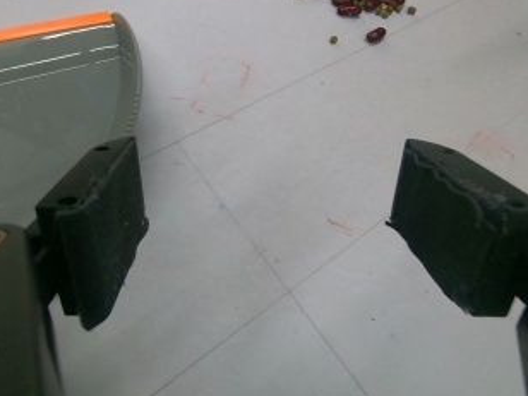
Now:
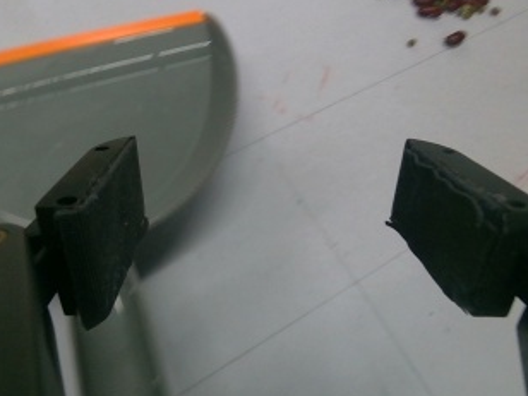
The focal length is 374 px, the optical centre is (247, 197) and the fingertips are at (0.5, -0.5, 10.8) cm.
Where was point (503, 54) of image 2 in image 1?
[423, 48]
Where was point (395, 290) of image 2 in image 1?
[331, 298]
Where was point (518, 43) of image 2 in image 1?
[437, 39]
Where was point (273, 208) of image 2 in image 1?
[192, 215]
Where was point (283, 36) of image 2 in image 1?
[198, 36]
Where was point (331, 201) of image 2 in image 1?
[257, 204]
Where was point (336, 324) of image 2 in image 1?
[269, 342]
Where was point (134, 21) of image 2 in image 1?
[32, 22]
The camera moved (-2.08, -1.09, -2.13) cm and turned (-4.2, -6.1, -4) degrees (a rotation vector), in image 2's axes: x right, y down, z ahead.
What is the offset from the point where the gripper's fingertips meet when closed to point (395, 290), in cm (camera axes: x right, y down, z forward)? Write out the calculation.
In image 1: (331, 298)
Lens distortion: small
With the camera's turn undone = (331, 298) rotated by (4.2, 6.1, 4) degrees = (366, 279)
Disparity in x = 366 − 395 = -29 px
Pixels from centre = 366 − 247 = 119 px
Depth = (focal length × move right − pixels from centre × move ahead) / disparity = (374 × (-2.08) − 119 × (-2.13)) / (-29) = (-777.92 − (-253.47)) / (-29) = -524.45 / (-29) = 18.1 cm
Right of the camera = (x − centre x) × depth / focal length = (395 − 247) × 18.1 / 374 = 7.2 cm
Down from the camera = (y − centre y) × depth / focal length = (290 − 197) × 18.1 / 374 = 4.5 cm
Offset = (right, down, depth) − fingertips = (7.2, 4.5, 18.1) − (0.5, -0.5, 10.8) = (6.7, 5.0, 7.3) cm
Would closing now pinch that exact spot? no
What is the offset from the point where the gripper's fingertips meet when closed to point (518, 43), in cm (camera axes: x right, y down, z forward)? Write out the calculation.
In image 1: (437, 39)
Lens distortion: small
With the camera's turn undone = (437, 39) rotated by (4.2, 6.1, 4) degrees = (511, 10)
Disparity in y = 10 − 43 = -33 px
Pixels from centre = 10 − 197 = -187 px
Depth = (focal length × move down − pixels from centre × move ahead) / disparity = (374 × (-1.09) − (-187) × (-2.13)) / (-33) = (-407.66 − 398.31) / (-33) = -805.97 / (-33) = 24.4 cm
Right of the camera ≈ 18.0 cm
Down from the camera ≈ -10.2 cm
Offset = (right, down, depth) − fingertips = (18.0, -10.2, 24.4) − (0.5, -0.5, 10.8) = (17.5, -9.7, 13.6) cm
Would closing now pinch that exact spot? no
